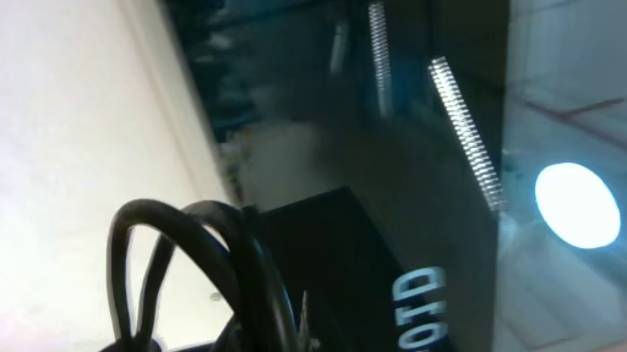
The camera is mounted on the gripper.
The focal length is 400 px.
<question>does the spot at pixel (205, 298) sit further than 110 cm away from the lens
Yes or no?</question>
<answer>No.</answer>
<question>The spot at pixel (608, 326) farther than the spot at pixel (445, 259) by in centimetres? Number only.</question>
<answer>21.1</answer>
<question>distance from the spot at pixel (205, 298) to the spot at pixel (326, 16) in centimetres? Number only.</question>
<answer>43.1</answer>
